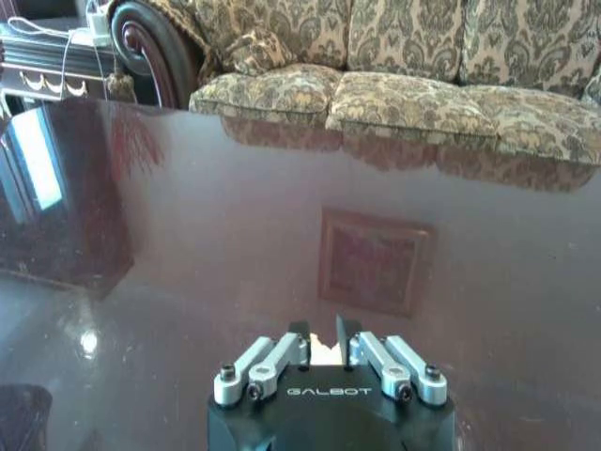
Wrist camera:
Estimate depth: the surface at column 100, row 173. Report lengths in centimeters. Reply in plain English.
The camera sees the surface at column 100, row 173 at a depth of 50.7 centimeters.
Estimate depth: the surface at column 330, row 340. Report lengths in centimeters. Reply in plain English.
The camera sees the surface at column 330, row 340 at a depth of 27.7 centimeters.
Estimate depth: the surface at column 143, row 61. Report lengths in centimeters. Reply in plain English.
The camera sees the surface at column 143, row 61 at a depth of 116.8 centimeters.
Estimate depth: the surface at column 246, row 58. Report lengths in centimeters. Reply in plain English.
The camera sees the surface at column 246, row 58 at a depth of 122.4 centimeters.
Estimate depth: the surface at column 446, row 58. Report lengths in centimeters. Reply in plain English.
The camera sees the surface at column 446, row 58 at a depth of 143.4 centimeters.
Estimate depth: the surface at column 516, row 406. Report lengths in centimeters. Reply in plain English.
The camera sees the surface at column 516, row 406 at a depth of 24.7 centimeters.
